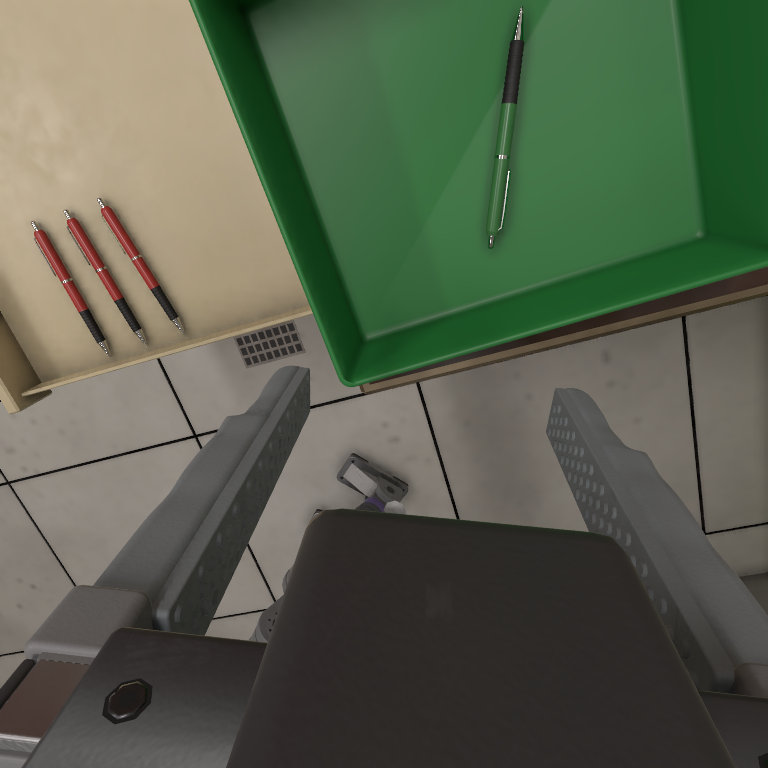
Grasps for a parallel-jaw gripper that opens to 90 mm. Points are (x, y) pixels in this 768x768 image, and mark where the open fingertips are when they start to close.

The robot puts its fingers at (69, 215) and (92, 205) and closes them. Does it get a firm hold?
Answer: No

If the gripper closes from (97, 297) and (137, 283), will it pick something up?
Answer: Yes

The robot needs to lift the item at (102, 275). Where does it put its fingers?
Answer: [[97, 285], [122, 272]]

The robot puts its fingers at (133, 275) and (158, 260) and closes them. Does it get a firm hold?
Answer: Yes

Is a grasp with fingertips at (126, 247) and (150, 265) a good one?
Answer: No

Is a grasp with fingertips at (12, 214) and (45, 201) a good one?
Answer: No

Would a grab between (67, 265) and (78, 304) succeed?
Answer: No

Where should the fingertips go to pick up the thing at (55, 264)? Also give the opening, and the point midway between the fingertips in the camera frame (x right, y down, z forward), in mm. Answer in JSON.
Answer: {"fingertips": [[64, 296], [88, 284]], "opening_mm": 31, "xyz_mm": [-304, -92, 495]}

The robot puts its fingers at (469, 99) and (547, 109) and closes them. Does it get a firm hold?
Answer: Yes

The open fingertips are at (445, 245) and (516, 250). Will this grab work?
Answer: No

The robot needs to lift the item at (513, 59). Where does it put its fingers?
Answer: [[479, 137], [528, 139]]

